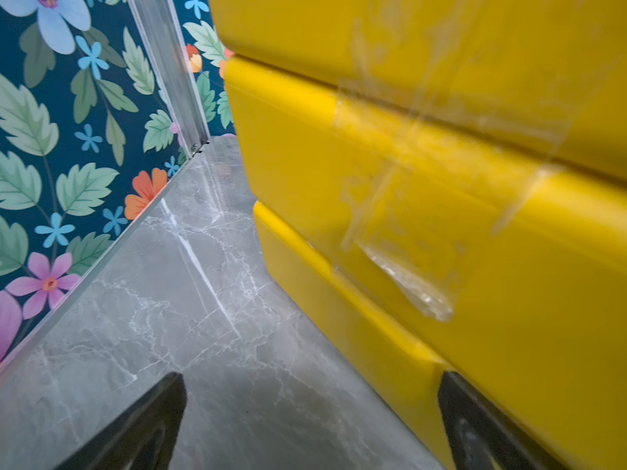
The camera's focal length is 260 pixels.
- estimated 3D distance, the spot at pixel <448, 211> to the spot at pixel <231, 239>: 0.232 m.
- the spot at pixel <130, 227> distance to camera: 0.300 m.
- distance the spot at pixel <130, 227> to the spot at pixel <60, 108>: 0.123 m.
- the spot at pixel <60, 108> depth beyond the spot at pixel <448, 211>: 0.195 m.
